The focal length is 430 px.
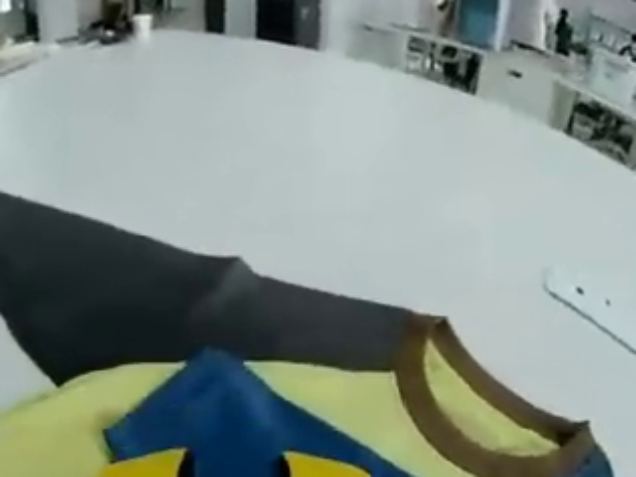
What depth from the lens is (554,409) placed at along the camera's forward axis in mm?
226

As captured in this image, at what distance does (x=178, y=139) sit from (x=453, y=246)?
0.341m

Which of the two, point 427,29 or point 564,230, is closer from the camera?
point 564,230

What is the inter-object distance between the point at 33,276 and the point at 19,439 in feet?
0.484

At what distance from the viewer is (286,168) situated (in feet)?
1.473

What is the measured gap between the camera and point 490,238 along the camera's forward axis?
381 mm

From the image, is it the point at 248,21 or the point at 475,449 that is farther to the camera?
the point at 248,21

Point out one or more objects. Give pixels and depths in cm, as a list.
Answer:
- blue sleeve (264, 449): 18.3 cm
- brown collar (486, 415): 21.5 cm

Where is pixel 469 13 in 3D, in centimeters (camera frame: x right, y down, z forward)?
(85.4, -118.7, 194.2)

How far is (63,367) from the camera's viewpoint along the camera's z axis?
0.668 feet

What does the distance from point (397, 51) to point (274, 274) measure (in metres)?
3.195

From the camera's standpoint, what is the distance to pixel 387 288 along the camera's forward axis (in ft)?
0.993

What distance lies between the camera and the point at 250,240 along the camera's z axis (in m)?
0.333

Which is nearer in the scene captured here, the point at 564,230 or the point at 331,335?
the point at 331,335

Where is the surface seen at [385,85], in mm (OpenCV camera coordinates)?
(147, -314, 836)

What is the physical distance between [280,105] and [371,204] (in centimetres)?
30.7

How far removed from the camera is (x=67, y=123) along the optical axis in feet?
1.755

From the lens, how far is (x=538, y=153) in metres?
0.621
